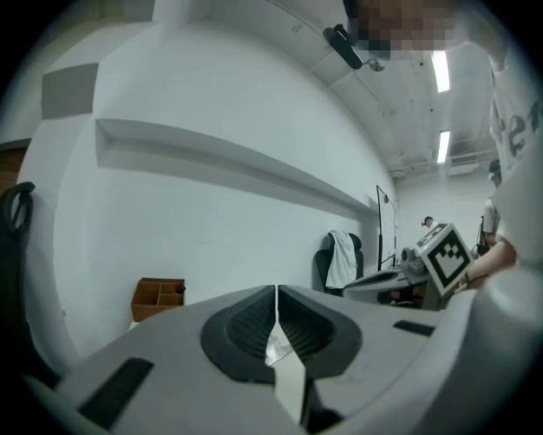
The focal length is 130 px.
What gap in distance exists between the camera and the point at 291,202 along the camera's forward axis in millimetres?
890

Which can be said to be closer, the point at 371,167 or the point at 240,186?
the point at 240,186

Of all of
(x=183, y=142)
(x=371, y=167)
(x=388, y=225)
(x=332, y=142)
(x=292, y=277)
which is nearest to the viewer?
(x=183, y=142)

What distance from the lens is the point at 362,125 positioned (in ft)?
6.42

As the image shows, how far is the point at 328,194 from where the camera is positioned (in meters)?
1.13

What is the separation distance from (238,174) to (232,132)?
227 millimetres

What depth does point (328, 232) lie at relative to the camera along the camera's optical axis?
3.630ft

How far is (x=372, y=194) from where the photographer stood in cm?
158.1

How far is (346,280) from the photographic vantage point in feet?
2.77

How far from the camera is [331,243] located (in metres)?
0.97

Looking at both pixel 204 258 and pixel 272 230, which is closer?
pixel 204 258

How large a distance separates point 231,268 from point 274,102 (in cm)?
104.7

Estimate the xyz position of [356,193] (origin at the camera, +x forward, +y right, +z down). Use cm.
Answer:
(120.4, 88.6, -25.4)

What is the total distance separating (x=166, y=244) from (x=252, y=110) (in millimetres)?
793

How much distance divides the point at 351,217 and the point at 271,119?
1347mm

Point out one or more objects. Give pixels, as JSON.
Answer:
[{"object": "box", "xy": [156, 297]}]

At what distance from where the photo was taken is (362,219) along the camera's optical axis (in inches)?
64.17

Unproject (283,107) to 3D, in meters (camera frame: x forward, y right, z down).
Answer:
(0.735, 0.077, -0.752)
